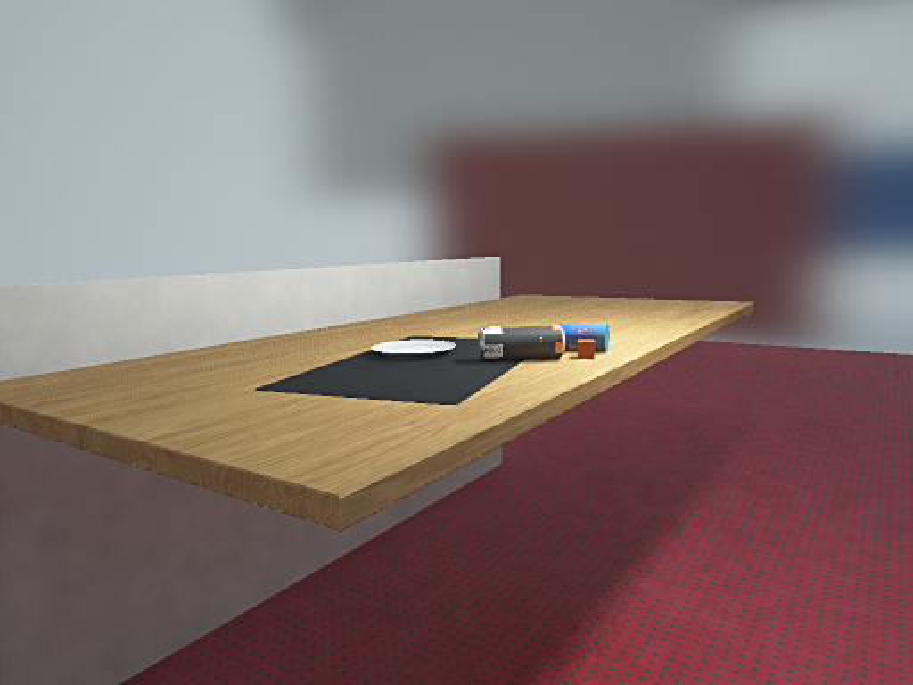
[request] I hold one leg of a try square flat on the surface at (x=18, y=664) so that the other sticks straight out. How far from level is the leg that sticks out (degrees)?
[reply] 0
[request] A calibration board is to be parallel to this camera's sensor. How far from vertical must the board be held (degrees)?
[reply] 9
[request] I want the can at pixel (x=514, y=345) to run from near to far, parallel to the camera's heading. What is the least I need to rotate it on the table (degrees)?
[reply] 86
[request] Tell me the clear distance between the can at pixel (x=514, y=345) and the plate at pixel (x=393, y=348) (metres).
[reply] 0.05
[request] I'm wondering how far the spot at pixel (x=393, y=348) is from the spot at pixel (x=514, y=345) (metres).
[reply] 0.25
